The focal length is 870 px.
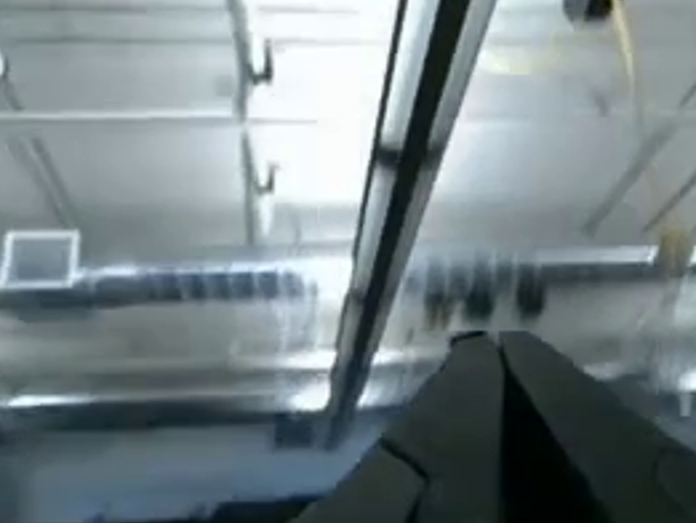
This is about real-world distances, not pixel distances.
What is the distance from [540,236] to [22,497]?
2.578 meters

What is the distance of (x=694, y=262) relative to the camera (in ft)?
11.084

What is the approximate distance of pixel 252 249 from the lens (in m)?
3.178

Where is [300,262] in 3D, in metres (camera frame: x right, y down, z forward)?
(-0.168, 0.002, 3.156)

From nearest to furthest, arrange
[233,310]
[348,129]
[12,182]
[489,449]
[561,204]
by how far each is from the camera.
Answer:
[489,449] < [348,129] < [12,182] < [561,204] < [233,310]

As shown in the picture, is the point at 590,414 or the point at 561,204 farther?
the point at 561,204

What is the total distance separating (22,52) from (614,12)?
146.5 cm

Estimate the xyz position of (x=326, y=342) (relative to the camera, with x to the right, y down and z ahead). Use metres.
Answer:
(-0.085, 0.343, 3.749)

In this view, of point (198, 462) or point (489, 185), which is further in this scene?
point (198, 462)

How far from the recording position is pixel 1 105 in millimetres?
2418

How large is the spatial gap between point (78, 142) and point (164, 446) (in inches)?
79.73

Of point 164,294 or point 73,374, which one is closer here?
point 164,294

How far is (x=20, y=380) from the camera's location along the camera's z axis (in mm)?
3950

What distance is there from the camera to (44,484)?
13.315 feet

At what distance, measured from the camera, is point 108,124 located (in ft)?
8.262

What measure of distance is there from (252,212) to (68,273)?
0.663 m

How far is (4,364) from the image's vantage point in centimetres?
384.6

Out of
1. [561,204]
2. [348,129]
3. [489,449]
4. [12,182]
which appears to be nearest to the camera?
[489,449]

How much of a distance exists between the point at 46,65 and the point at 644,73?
5.304ft

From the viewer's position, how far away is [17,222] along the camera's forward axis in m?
2.982

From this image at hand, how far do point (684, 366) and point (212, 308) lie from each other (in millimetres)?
2327

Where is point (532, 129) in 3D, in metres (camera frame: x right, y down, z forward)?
(0.564, -0.404, 2.610)

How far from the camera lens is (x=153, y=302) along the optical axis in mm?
3319
